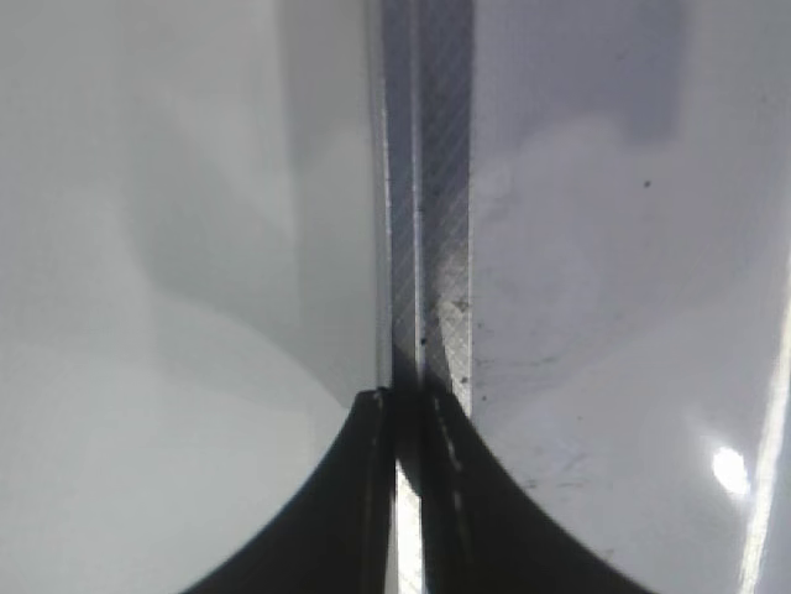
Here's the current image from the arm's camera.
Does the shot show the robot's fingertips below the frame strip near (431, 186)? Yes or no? Yes.
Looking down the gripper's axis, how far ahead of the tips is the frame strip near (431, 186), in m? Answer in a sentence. The along-axis distance from the fingertips to the frame strip near (431, 186) works out to 0.016 m.
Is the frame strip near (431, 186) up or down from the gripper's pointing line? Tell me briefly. Go up.
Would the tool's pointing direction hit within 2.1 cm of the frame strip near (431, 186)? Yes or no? No
